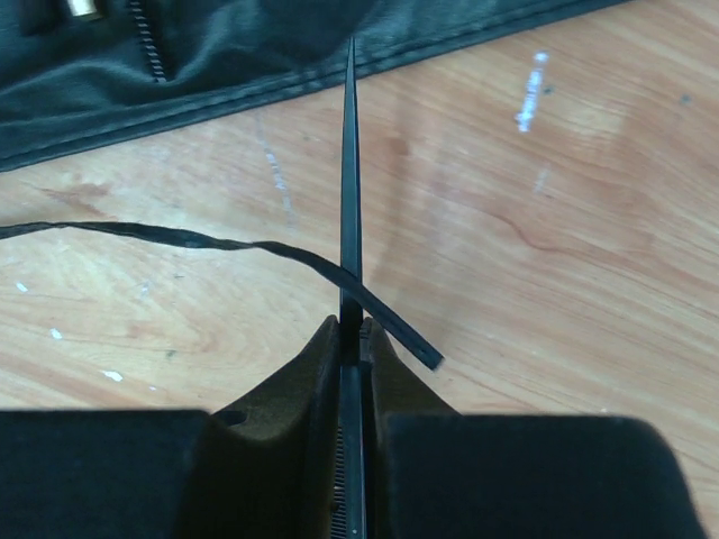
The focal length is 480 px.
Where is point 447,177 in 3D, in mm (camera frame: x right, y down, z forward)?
(31, -32, 166)

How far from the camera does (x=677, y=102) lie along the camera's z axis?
157mm

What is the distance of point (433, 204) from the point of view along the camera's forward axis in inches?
6.67

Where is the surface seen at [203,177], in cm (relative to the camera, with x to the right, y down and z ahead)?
(-5.4, -3.2, 16.8)

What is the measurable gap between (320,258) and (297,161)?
3.4 centimetres

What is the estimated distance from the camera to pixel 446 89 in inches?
6.19

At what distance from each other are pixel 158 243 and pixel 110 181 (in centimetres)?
2.6

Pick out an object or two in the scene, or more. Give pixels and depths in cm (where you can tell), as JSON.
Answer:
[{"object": "thin black brush", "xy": [351, 168]}, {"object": "slotted roll", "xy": [72, 78], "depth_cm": 15.3}]

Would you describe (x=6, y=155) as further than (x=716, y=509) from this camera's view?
No

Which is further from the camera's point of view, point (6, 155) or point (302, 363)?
point (6, 155)

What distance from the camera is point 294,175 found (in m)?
0.167

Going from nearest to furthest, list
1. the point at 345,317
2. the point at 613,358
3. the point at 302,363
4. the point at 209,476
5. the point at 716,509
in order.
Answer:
1. the point at 209,476
2. the point at 302,363
3. the point at 345,317
4. the point at 613,358
5. the point at 716,509

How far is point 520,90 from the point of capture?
6.17 inches

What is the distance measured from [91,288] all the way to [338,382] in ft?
0.408

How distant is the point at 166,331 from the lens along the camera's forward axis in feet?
0.612

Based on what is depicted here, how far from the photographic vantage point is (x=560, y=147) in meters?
0.162

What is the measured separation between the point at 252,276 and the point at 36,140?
83mm

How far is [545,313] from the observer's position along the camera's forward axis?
18.1 cm
